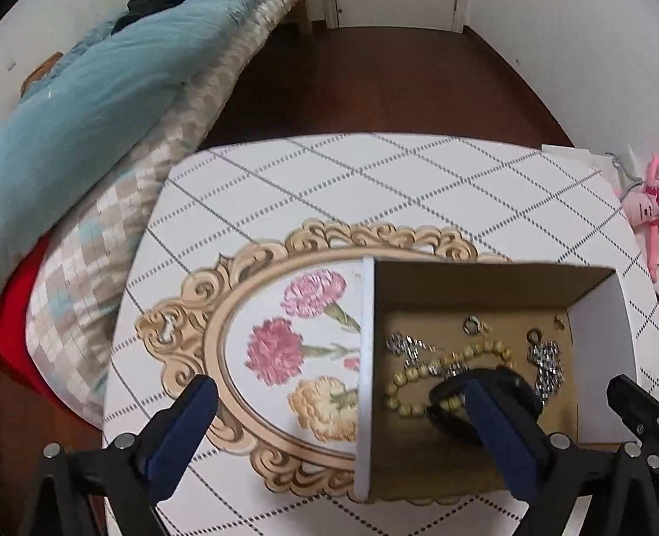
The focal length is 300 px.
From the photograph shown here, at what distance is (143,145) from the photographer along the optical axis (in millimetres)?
343

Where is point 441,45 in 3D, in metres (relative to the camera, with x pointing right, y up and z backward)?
(0.656, 1.373, -1.379)

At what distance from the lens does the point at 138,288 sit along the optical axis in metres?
0.25

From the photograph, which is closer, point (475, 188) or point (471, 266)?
point (471, 266)

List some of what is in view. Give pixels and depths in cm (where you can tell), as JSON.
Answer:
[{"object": "table", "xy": [338, 176], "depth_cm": 28.2}, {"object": "blue quilt", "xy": [92, 92]}, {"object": "open cardboard box", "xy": [598, 319], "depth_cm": 15.1}, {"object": "wooden bead bracelet", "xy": [475, 351]}, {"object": "black band", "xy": [510, 383]}, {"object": "pink plush toy", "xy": [652, 201]}]

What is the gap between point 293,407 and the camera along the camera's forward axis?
19.1 cm

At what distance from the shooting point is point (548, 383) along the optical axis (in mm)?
170

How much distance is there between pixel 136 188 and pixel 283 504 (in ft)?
1.23

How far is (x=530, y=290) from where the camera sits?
172mm

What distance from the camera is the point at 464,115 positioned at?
100.7 centimetres

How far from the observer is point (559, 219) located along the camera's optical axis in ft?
0.78

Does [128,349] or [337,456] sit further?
[128,349]

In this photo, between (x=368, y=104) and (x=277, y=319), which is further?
(x=368, y=104)

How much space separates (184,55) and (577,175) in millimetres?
568

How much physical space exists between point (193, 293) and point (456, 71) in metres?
1.60

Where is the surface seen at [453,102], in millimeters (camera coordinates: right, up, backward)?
(509, 706, -1054)

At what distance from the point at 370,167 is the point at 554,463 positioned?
0.28 meters

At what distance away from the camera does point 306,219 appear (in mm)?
261
